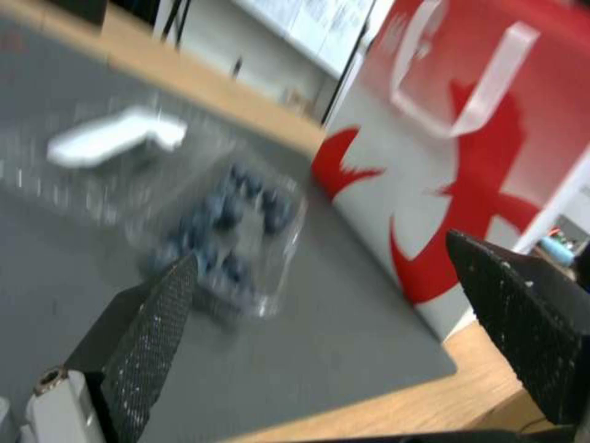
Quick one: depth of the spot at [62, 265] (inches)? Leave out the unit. 6.5
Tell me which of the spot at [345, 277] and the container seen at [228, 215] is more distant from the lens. spot at [345, 277]
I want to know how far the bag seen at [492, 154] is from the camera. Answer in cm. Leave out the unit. 32.8
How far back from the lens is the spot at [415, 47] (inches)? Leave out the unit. 15.1
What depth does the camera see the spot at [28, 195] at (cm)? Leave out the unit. 18.2
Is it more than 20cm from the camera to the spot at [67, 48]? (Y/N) Y
